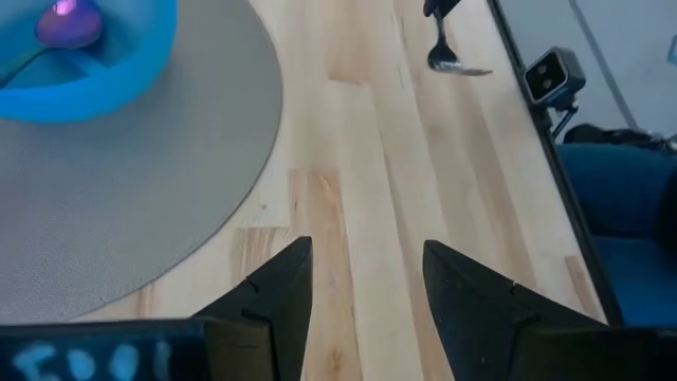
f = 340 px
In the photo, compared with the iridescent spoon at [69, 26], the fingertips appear lower.
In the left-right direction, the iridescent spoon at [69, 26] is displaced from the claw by 20.9 cm to the left.
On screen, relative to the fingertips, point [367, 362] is lower.
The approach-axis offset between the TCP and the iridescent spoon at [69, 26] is 17.6 cm.
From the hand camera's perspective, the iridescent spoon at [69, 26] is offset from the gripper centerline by 8.5 cm up.
